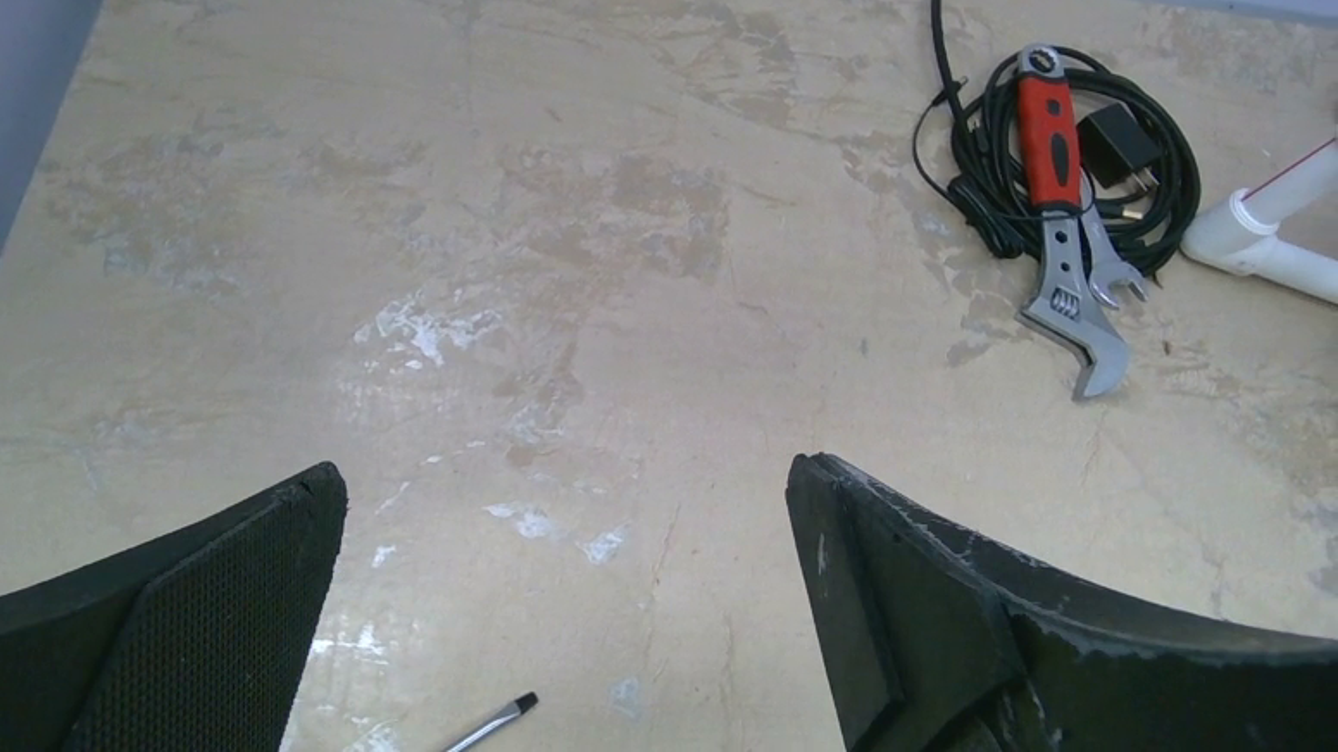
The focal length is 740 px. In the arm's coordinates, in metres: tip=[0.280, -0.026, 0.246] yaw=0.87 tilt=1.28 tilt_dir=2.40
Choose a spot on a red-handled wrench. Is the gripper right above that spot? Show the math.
Red-handled wrench: pixel (1061, 313)
Where the gripper would land: (536, 597)
Error right in the picture ~ 0.309 m
Error up in the picture ~ 0.164 m
Picture right, in the arm's axes = (cos(yaw), sin(yaw)) = (cos(0.87), sin(0.87)) = (0.645, 0.764)
Picture up, in the arm's axes = (-sin(yaw), cos(yaw)) = (-0.764, 0.645)
Move = error right * picture right + error up * picture up = 0.309 * (0.645, 0.764) + 0.164 * (-0.764, 0.645) = (0.074, 0.342) m
Target = tip + move = (0.280, -0.026) + (0.074, 0.342) = (0.354, 0.316) m
Length of the move = sqrt(0.074**2 + 0.342**2) = 0.350 m
Lined up (within 0.02 m)? 0.350 >= 0.02, so no
